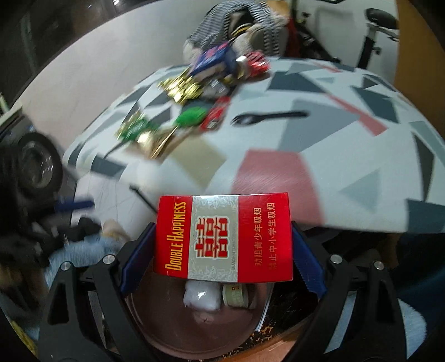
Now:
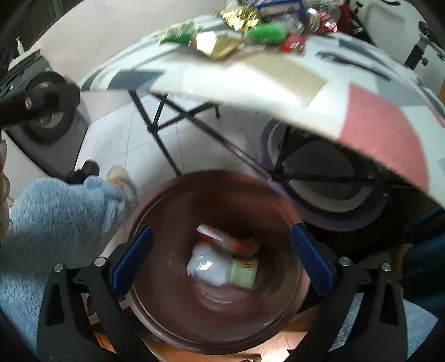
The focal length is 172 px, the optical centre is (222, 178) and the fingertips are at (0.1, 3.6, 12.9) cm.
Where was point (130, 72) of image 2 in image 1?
[103, 160]
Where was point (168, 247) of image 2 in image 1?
[164, 286]
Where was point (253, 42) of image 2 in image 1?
[182, 126]
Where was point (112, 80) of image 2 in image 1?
[93, 164]
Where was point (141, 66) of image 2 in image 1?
[111, 154]
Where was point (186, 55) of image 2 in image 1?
[137, 150]
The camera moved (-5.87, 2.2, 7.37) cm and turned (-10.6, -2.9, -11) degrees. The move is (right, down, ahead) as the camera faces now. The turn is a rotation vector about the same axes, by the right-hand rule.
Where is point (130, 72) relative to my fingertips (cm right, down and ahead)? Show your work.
In image 1: (103, 160)
Lens distortion: too large to triangulate
Depth ≈ 16.1 cm
Right of the camera ≈ -11.5 cm
Down from the camera ≈ -13.3 cm
From the fingertips = (right, down, depth) − fingertips = (-11.5, -13.3, 16.1) − (0.1, 3.6, 12.9) = (-11.6, -16.9, 3.2) cm
Between the fingers? no
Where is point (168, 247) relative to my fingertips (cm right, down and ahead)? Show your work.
In image 1: (164, 286)
Lens distortion: too large to triangulate
Depth ≈ 33.5 cm
Right of the camera ≈ -11.6 cm
Down from the camera ≈ 14.7 cm
From the fingertips = (right, down, depth) − fingertips = (-11.6, 14.7, 33.5) − (0.1, 3.6, 12.9) = (-11.7, 11.1, 20.6) cm
Between the fingers? no
